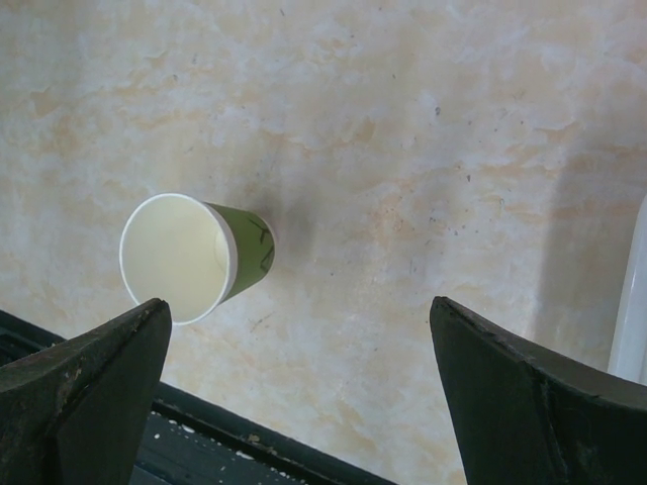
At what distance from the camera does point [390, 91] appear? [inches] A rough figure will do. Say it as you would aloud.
Fourteen inches.
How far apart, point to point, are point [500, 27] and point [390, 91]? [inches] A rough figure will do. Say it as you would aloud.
Four inches.
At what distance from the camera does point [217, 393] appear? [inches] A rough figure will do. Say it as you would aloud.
Sixteen inches.
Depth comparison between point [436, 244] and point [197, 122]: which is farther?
Point [197, 122].
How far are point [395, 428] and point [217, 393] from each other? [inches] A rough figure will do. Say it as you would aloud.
Seven inches.
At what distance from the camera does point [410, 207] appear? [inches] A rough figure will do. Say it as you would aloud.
Fourteen inches.
